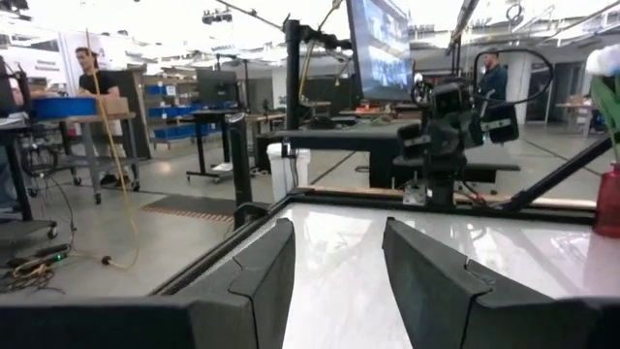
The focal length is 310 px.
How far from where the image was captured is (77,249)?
2.486 metres

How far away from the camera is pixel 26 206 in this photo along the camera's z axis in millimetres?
2723

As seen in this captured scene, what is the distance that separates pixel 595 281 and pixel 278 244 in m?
0.550

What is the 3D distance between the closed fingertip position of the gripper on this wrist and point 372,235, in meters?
0.513

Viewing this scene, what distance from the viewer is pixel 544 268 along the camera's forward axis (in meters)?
0.472

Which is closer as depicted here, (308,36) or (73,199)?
(308,36)

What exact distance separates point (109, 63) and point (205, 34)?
1.659m

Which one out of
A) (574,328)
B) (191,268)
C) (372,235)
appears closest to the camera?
(574,328)

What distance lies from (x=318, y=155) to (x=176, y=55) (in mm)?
3087

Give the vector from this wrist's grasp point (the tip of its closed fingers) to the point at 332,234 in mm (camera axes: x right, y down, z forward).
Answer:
(29, 91, 504)

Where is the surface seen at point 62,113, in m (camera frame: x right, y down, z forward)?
(-2.779, -0.705, 3.445)

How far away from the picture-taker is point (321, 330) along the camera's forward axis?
1.179ft

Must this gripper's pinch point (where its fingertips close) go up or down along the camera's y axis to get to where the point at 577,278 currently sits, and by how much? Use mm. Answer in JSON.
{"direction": "down", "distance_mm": 126}

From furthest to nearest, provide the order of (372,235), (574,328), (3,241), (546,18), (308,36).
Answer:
(546,18), (3,241), (308,36), (372,235), (574,328)

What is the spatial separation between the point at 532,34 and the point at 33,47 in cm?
750.6

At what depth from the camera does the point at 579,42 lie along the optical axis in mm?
4862

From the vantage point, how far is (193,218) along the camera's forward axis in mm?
3088

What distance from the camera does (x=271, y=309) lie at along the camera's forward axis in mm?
72

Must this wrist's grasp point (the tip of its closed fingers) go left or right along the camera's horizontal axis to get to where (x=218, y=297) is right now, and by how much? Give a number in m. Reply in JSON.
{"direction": "left", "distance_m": 0.028}

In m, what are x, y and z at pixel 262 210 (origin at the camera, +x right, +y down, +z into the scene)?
(-0.111, 0.073, 0.687)

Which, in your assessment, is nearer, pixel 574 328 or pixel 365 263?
pixel 574 328

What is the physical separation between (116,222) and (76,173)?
2.138 meters

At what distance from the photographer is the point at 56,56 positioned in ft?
14.641

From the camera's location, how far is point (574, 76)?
16.505 ft

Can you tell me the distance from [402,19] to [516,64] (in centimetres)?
414.2

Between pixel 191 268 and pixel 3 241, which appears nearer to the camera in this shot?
pixel 191 268

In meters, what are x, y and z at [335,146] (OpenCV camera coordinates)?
(0.078, -0.104, 1.073)
